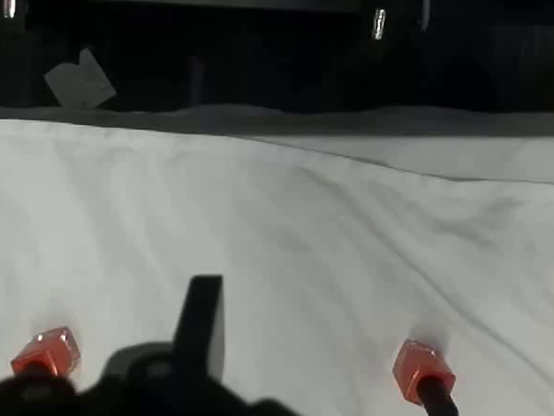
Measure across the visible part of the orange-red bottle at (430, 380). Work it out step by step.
True size ~ 3.6 cm
Opposite edges: (402, 397), (450, 370)
Size in pixels = sqrt((450 - 402)**2 + (397 - 370)**2) = 55 px
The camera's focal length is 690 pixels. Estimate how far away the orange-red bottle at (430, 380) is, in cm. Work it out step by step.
Depth = focal length * true size / size in pixels = 690 * 3.6 / 55 = 45.2 cm
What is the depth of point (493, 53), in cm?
140.1
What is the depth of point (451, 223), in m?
0.469
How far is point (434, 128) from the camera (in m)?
0.488
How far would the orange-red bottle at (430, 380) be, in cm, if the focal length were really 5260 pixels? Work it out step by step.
Depth = focal length * true size / size in pixels = 5260 * 3.6 / 55 = 344.3 cm
